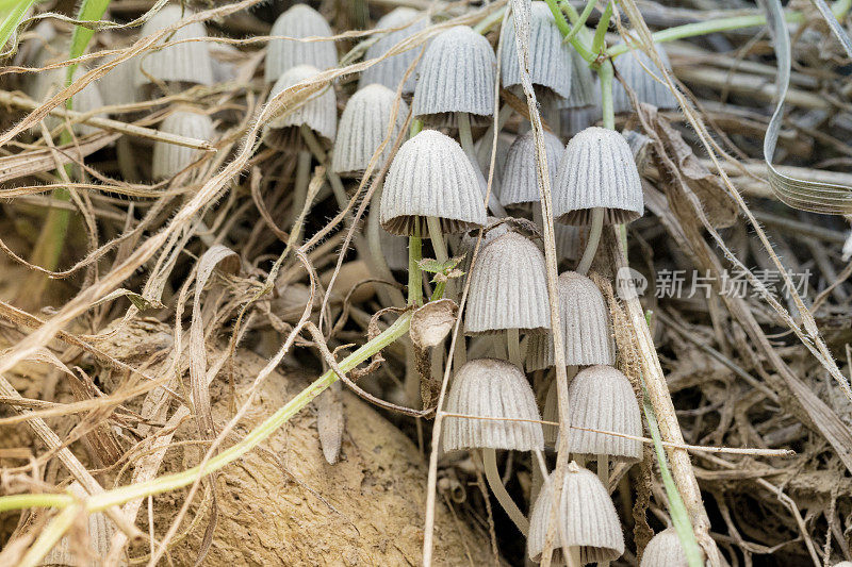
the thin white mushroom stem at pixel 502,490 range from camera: 17.1 centimetres
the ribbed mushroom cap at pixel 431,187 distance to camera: 16.0 centimetres
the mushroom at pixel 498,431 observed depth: 15.7 centimetres
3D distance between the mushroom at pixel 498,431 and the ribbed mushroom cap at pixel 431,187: 3.4 centimetres
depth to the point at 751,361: 20.4 centimetres
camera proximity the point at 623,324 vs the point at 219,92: The point at 623,324
